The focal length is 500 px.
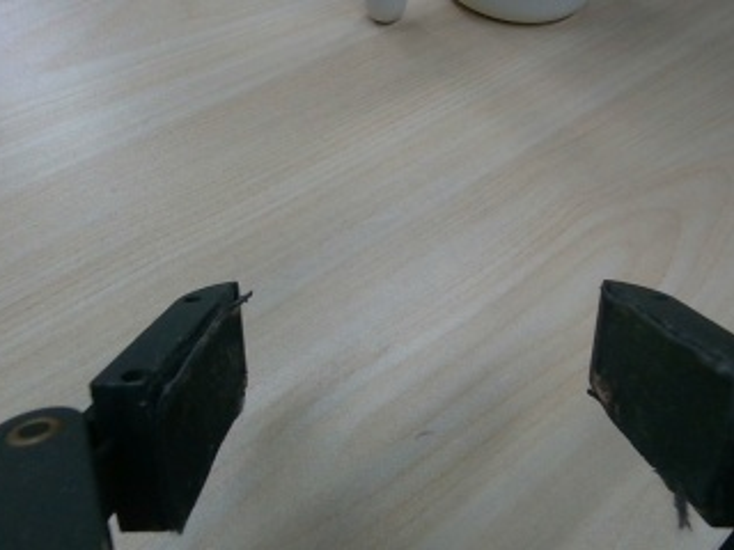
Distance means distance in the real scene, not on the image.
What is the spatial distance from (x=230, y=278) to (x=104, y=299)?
34 millimetres

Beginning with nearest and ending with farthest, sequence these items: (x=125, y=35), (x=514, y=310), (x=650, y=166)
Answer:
(x=514, y=310) < (x=650, y=166) < (x=125, y=35)

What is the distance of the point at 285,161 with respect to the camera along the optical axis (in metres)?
0.16

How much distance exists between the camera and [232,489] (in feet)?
0.37

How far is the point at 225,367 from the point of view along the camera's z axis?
0.08 m

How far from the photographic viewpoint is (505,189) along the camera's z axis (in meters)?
0.16

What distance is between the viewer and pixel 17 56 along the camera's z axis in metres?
0.19

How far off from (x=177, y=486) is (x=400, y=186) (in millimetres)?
114

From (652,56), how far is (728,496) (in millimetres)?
193

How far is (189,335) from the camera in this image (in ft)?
0.24

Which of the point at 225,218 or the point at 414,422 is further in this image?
the point at 225,218

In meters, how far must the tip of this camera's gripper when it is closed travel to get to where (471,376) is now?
0.03

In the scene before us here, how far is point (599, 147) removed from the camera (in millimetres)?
171

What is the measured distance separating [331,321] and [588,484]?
74 millimetres

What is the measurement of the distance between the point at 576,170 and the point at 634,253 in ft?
0.12

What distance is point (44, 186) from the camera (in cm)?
15.6

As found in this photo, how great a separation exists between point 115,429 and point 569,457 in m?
0.10

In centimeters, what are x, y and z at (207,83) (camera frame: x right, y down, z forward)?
(-5.8, -7.0, 18.3)

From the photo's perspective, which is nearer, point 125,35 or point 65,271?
point 65,271

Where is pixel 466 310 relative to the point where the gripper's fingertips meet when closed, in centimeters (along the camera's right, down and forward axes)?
(1.5, 0.2, 2.4)

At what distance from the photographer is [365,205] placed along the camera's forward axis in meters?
0.16

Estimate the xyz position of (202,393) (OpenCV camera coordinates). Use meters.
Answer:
(-0.025, 0.018, 0.077)

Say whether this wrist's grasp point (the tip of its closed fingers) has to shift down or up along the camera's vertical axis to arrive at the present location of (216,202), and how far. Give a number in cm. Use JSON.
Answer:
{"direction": "up", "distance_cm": 3.0}

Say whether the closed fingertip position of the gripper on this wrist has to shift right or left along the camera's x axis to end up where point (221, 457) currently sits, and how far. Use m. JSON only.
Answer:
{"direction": "left", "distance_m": 0.046}

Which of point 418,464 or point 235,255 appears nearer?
point 418,464

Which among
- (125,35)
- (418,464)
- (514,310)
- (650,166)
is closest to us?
(418,464)

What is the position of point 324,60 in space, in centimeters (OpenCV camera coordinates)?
(-1.6, -8.3, 19.2)
